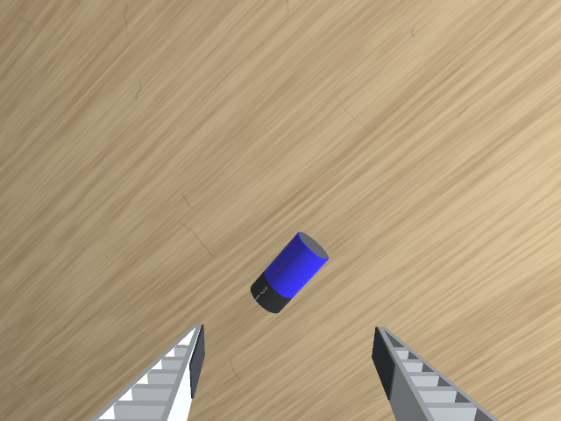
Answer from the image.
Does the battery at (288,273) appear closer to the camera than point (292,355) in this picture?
Yes.
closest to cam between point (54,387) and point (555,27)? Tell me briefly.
Point (555,27).
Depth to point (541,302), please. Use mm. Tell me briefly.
The camera is 252 millimetres from point (541,302).
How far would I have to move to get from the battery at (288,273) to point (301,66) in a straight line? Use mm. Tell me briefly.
It's about 124 millimetres.
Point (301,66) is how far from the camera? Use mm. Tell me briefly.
Roughly 207 millimetres.
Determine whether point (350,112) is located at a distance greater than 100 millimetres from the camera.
Yes.
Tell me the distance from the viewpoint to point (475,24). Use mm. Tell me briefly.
200 millimetres, roughly.
